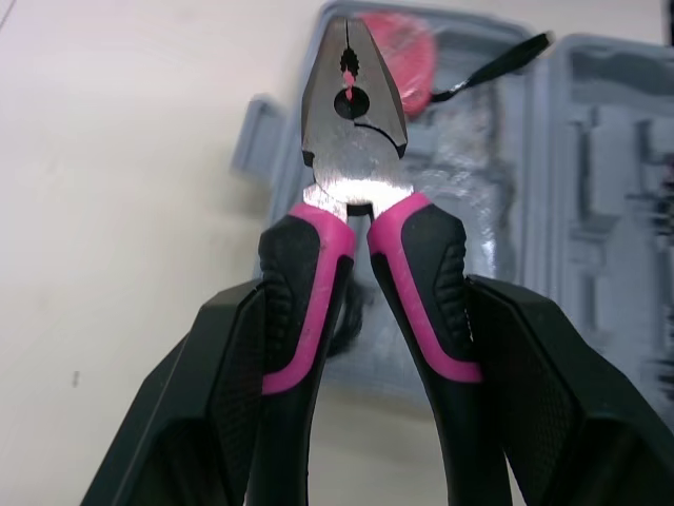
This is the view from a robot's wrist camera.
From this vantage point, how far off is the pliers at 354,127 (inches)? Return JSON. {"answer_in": 4}
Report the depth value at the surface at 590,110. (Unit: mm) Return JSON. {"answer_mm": 217}
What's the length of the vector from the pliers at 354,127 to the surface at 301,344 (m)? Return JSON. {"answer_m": 0.06}
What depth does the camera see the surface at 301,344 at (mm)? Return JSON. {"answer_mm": 86}
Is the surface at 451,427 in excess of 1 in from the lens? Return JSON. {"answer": true}
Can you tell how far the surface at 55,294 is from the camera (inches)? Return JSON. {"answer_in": 8}
